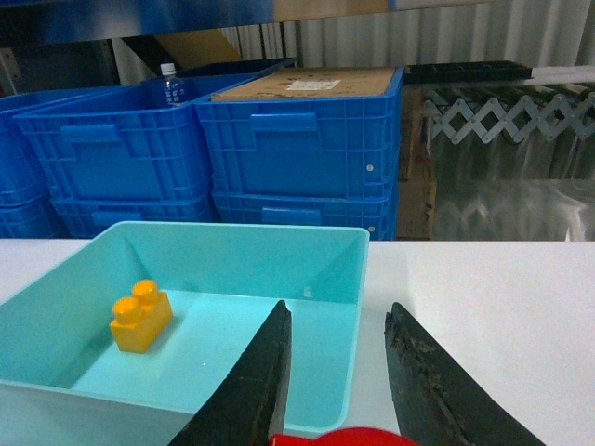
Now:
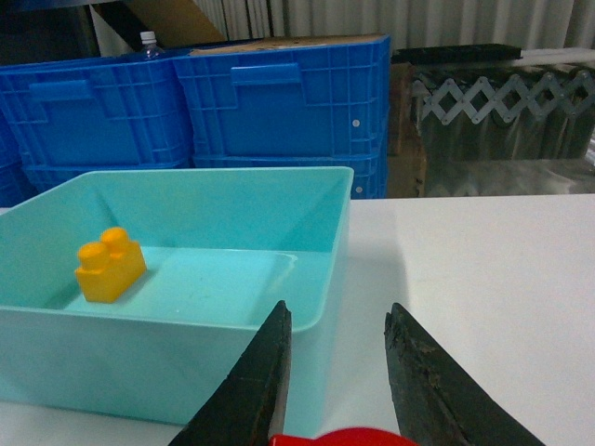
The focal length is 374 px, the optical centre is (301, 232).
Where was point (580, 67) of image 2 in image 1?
[591, 88]
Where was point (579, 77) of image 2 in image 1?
[590, 98]
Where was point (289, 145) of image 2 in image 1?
[305, 185]
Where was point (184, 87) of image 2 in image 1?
[205, 129]
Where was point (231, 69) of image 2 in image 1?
[251, 116]
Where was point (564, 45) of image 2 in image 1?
[576, 61]
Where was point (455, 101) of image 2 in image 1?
[465, 121]
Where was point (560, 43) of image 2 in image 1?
[571, 59]
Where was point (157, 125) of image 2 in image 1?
[179, 165]
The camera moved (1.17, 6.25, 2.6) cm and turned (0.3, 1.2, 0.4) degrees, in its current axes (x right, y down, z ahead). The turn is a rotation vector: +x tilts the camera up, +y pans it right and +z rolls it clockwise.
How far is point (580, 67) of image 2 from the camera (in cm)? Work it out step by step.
Same point in image 1: (591, 88)
Lens distortion: small
With the camera's turn undone = (591, 88) rotated by (-0.3, -1.2, -0.4) degrees = (577, 91)
Parallax in y = 91 − 67 = 24 px
Pixels from centre = 91 − 232 = -141 px
Depth = (focal length × move down − pixels from centre × move ahead) ÷ parallax = (374 × 6.25 − (-141) × 2.6) ÷ 24 = (2337.5 − (-366.6)) ÷ 24 = 2704.1 ÷ 24 = 112.7 cm
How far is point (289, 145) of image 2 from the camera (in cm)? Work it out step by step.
Same point in image 1: (305, 185)
Lens distortion: small
With the camera's turn undone = (305, 185) rotated by (-0.3, -1.2, -0.4) degrees = (297, 187)
Parallax in y = 187 − 145 = 42 px
Pixels from centre = 187 − 232 = -45 px
Depth = (focal length × move down − pixels from centre × move ahead) ÷ parallax = (374 × 6.25 − (-45) × 2.6) ÷ 42 = (2337.5 − (-117)) ÷ 42 = 2454.5 ÷ 42 = 58.4 cm
